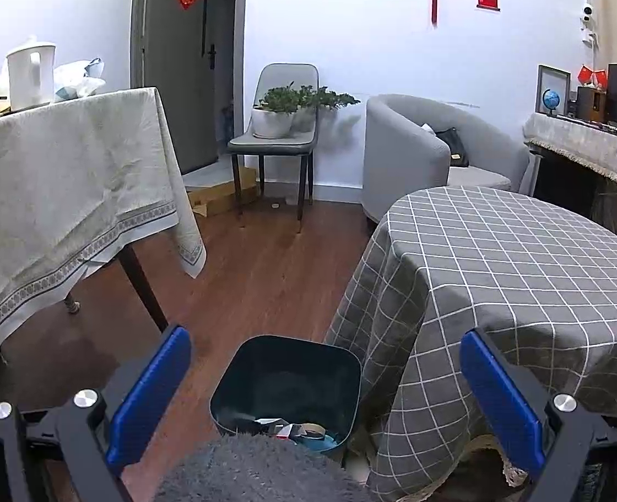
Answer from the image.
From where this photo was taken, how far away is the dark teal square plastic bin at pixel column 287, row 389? Around 26.6 inches.
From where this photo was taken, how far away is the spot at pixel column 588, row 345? Around 9.6 inches.
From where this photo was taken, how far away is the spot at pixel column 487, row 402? Around 3.5 inches.
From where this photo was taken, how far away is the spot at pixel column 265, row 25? Around 65.3 inches.
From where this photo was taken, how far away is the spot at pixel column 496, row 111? Around 64.3 inches.
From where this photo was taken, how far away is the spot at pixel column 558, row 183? Around 58.6 inches.
